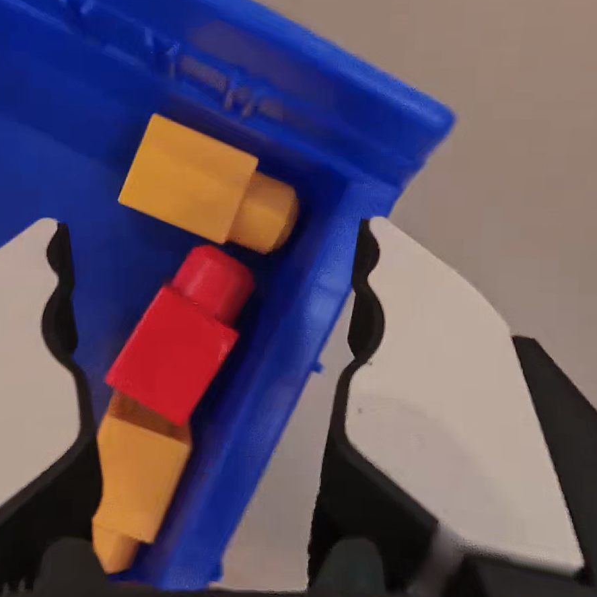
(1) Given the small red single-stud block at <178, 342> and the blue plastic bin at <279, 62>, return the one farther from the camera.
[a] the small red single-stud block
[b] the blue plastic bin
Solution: a
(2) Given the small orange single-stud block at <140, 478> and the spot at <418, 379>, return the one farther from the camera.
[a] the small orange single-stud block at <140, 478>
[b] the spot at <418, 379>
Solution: a
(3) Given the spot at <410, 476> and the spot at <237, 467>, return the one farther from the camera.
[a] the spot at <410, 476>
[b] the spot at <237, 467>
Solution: b
